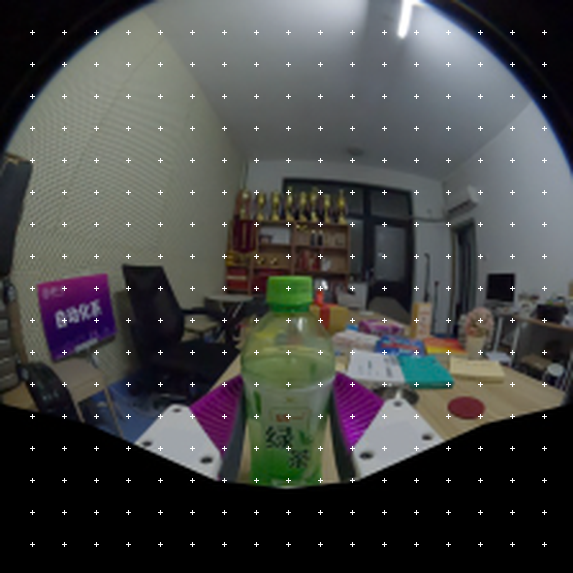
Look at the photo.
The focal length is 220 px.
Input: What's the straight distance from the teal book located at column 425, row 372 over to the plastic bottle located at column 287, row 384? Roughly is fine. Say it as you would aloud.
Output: forty-seven centimetres
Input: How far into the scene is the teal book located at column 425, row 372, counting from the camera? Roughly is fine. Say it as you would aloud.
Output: forty-one centimetres
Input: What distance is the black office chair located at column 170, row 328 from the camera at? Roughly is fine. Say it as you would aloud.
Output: one hundred twenty-eight centimetres
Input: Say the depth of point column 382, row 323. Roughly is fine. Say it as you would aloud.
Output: eighty-five centimetres
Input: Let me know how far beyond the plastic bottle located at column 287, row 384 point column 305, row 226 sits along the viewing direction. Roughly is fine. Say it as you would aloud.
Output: three hundred twelve centimetres
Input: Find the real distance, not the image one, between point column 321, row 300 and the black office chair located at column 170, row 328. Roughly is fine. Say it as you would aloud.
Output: one hundred centimetres
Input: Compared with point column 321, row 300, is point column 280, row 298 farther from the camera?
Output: no
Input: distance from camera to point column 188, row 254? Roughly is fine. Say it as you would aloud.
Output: two hundred eight centimetres
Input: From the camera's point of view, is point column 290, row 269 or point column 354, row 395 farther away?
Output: point column 290, row 269
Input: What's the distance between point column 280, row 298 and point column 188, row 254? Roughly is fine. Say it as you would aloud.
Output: two hundred twenty-three centimetres
